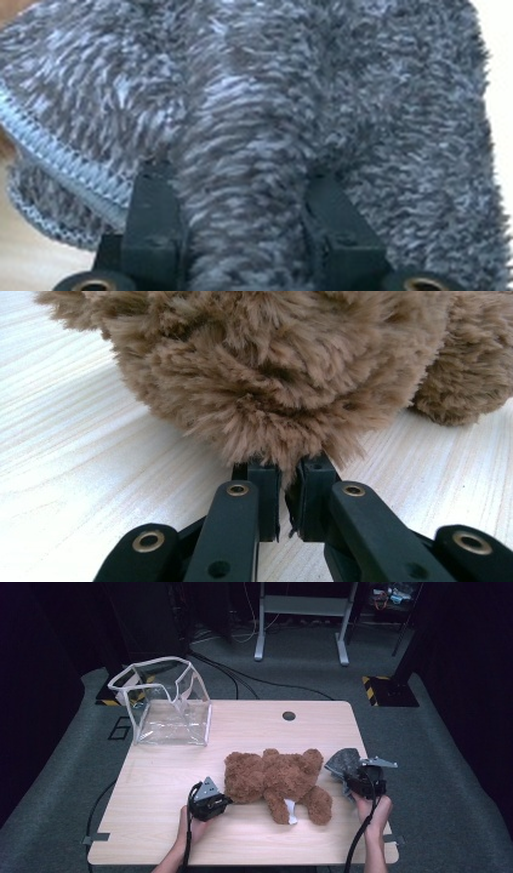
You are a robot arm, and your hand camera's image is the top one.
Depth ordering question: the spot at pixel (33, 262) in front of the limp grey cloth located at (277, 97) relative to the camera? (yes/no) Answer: no
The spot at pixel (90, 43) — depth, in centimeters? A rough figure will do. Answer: 10
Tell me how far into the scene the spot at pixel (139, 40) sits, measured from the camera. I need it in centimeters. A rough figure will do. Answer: 10
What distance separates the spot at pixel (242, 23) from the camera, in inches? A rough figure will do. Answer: 4
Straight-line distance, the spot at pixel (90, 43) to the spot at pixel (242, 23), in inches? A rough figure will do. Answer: 1
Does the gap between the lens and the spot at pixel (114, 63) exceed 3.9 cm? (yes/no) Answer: yes
